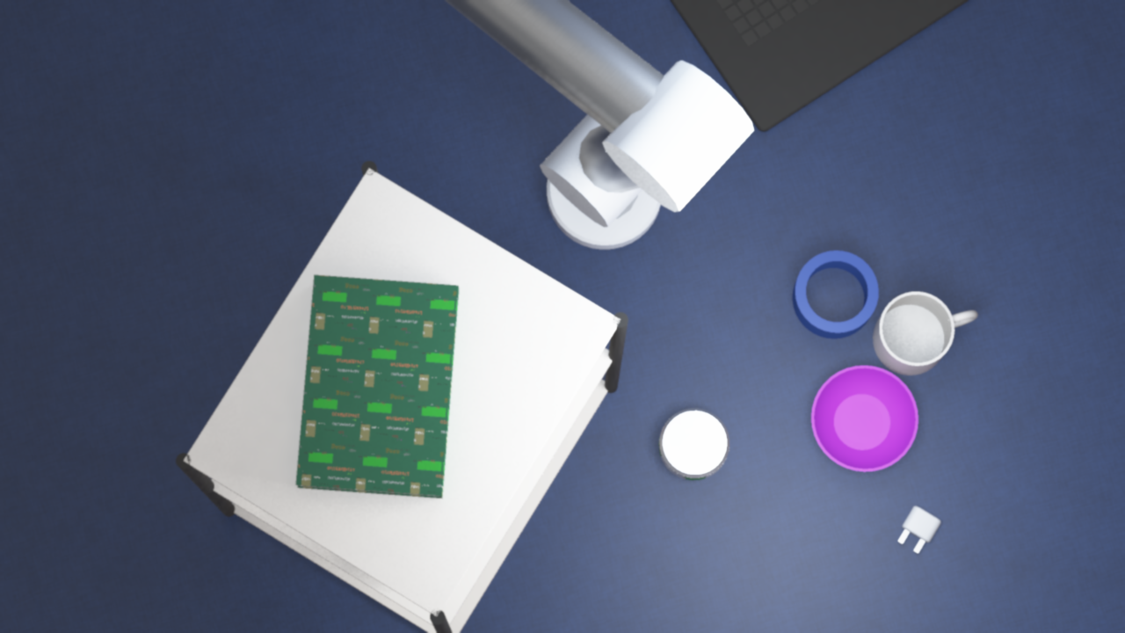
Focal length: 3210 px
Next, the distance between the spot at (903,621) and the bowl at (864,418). 0.8 feet
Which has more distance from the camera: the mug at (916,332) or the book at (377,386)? the mug
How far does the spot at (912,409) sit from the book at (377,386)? 2.6 feet
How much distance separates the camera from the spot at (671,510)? 12.9 feet
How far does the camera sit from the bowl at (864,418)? 12.9 feet
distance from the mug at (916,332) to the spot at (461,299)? 2.4 feet
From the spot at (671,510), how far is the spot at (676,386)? 0.5 feet
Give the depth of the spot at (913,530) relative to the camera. 12.8 feet
